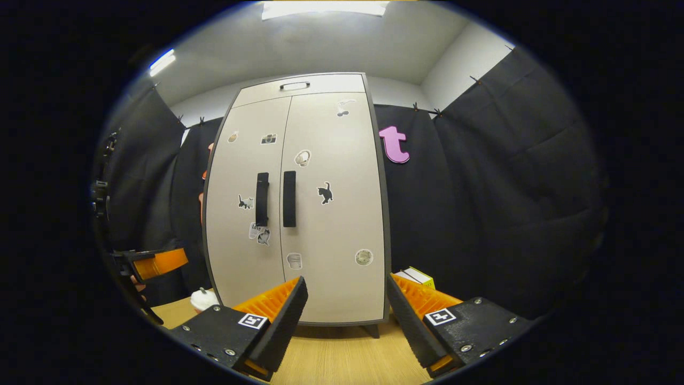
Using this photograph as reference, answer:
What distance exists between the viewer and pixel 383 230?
1.328 feet

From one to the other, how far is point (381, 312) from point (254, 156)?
24.44 inches

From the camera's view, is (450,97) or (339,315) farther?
(450,97)

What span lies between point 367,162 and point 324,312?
0.480m

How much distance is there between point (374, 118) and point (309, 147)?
22.1 centimetres

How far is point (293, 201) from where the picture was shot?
37.8 centimetres

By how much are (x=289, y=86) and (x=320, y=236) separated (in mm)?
617

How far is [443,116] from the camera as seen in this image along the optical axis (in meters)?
0.921

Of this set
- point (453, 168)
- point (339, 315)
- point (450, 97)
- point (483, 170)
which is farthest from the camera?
point (450, 97)

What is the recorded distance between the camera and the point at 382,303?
0.370 m

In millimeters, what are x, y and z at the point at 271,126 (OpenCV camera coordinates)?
(-222, -248, 458)

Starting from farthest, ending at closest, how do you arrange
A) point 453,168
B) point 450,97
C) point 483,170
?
point 450,97
point 453,168
point 483,170

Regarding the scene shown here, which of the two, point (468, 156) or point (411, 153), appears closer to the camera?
point (468, 156)

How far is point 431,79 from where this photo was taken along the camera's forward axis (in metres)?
1.375

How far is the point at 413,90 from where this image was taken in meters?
1.577

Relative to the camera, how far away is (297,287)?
0.400 feet

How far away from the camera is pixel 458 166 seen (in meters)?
0.812

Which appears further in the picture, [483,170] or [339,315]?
[483,170]

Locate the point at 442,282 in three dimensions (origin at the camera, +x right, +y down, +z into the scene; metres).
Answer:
(0.556, 0.546, 0.721)

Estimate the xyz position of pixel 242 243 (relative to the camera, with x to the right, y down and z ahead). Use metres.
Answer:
(-0.270, 0.142, 0.388)

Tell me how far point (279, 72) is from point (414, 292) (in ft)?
7.879

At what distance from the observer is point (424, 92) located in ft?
5.182

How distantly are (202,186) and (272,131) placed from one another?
0.705 m
